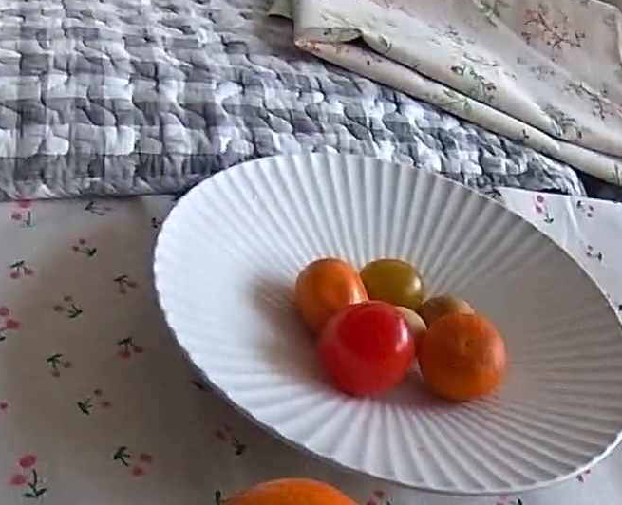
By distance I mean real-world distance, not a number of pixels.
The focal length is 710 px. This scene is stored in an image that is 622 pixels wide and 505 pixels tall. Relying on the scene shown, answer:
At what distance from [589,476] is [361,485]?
110mm

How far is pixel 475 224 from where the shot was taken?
1.220 feet

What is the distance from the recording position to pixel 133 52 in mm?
403

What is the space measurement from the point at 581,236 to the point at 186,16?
11.76 inches

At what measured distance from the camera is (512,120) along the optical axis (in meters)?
0.471

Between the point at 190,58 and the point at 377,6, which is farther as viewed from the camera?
the point at 377,6

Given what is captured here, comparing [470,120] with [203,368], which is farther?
[470,120]

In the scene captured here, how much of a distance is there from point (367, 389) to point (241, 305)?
0.211ft

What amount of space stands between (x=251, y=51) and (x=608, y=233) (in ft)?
0.845

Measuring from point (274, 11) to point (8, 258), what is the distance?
0.289 metres

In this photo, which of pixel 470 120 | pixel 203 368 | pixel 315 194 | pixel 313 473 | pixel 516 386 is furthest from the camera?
pixel 470 120

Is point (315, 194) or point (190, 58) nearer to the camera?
point (315, 194)

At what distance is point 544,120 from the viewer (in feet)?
1.583

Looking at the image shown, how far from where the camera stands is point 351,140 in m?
0.414

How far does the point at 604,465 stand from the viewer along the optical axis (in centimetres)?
29.5

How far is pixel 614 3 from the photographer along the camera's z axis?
599 millimetres

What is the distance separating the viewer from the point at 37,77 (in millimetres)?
362

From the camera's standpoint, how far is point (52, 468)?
0.752ft

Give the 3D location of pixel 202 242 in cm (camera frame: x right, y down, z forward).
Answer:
(-4.7, -0.5, 30.5)

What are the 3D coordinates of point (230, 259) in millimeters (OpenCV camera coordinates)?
(-35, 3, 310)

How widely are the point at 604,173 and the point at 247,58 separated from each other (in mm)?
261

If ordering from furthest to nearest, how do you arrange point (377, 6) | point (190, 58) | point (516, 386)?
point (377, 6)
point (190, 58)
point (516, 386)

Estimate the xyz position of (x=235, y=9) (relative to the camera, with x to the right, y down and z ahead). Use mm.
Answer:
(-55, -186, 511)
